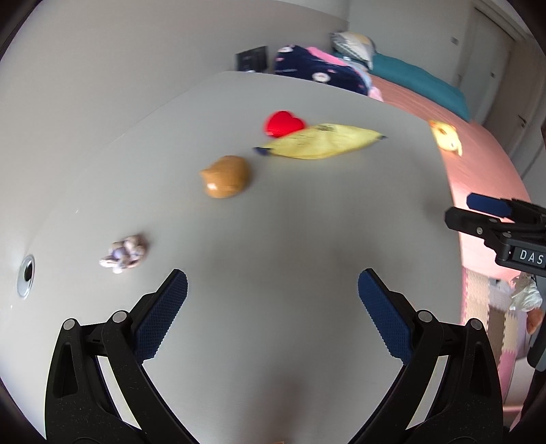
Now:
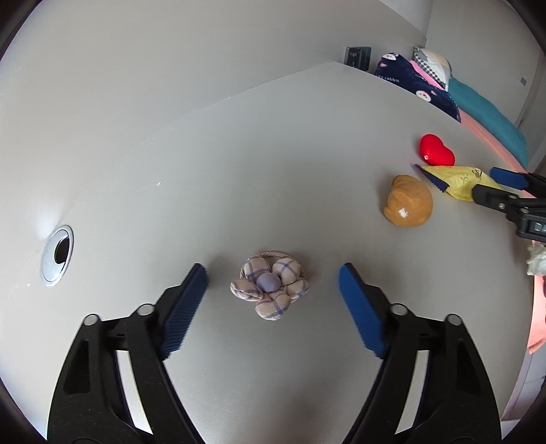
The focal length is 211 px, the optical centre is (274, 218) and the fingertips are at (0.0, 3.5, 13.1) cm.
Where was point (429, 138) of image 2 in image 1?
[275, 114]
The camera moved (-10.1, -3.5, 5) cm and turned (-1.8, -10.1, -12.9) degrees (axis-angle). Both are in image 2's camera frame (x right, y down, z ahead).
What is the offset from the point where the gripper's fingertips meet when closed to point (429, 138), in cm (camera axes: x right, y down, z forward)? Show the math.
In image 1: (275, 114)
Lens distortion: too large to triangulate
Depth ≈ 17.2 cm
Right of the camera ≈ 17.0 cm
Down from the camera ≈ -8.8 cm
From the fingertips = (right, down, depth) − fingertips = (17.0, -8.8, 17.2) − (0.0, 3.5, 13.1) = (17.0, -12.3, 4.1) cm
Is that point where the fingertips would close? no
